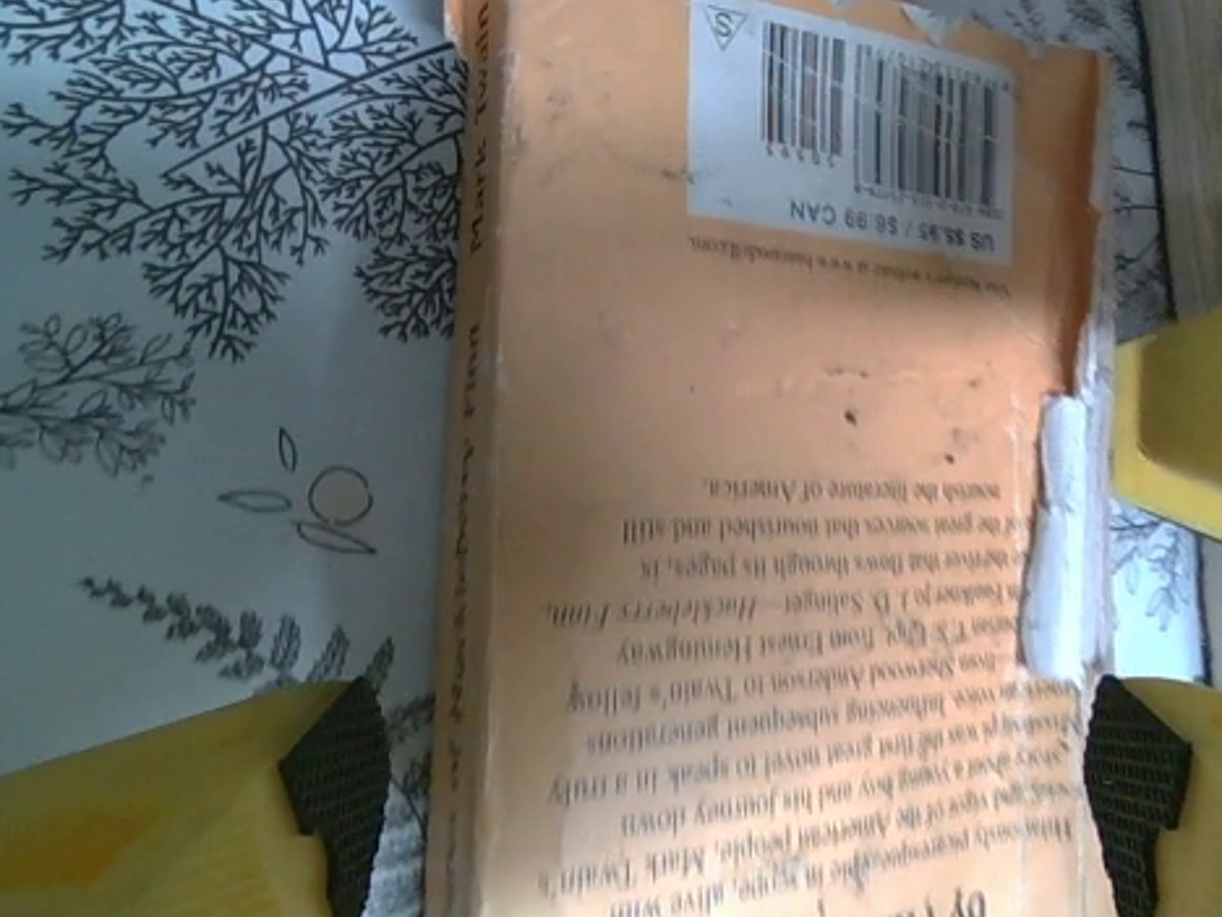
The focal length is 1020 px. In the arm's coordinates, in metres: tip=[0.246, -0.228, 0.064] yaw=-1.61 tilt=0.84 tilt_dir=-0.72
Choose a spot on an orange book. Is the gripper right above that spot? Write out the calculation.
Orange book: pixel (779, 356)
Going straight down, the gripper lands at: (597, 691)
Offset right in the picture ≈ 0.026 m
Offset up in the picture ≈ 0.040 m
Picture right, in the arm's axes = (cos(yaw), sin(yaw)) = (cos(-1.61), sin(-1.61)) = (-0.039, -0.999)
Picture up, in the arm's axes = (-sin(yaw), cos(yaw)) = (0.999, -0.039)
Move = offset right * picture right + offset up * picture up = 0.026 * (-0.039, -0.999) + 0.040 * (0.999, -0.039) = (0.039, -0.028) m
New position = tip + move = (0.246, -0.228) + (0.039, -0.028) = (0.285, -0.256) m
Distance to move = sqrt(0.039^2 + (-0.028)^2) = 0.048 m
Lined up (within 0.02 m)? 0.048 >= 0.02, so no
